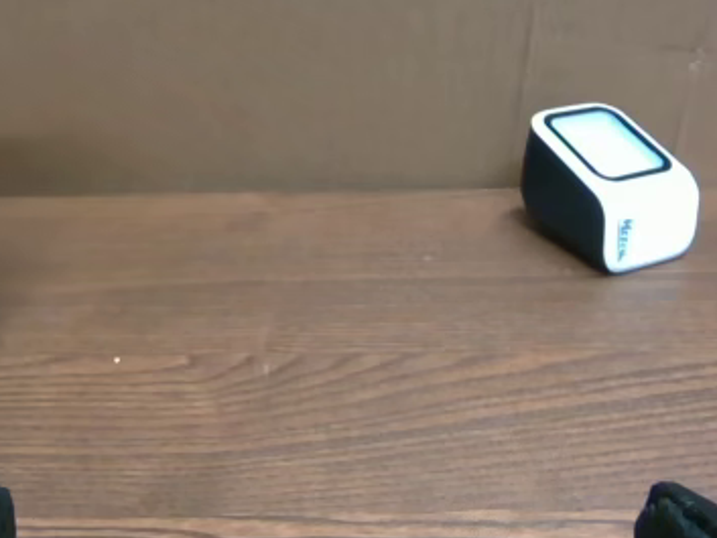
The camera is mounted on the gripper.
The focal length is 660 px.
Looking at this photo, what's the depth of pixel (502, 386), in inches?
Close to 14.9 inches.
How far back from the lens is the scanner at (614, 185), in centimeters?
Close to 47.5 centimeters.
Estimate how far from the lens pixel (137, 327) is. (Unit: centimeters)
Pixel (137, 327) sits about 42.5 centimeters away.
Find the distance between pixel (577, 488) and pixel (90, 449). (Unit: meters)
It comes to 0.242 meters.
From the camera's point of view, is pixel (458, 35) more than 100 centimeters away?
No.
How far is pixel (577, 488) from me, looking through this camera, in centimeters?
It's about 31.7 centimeters away.
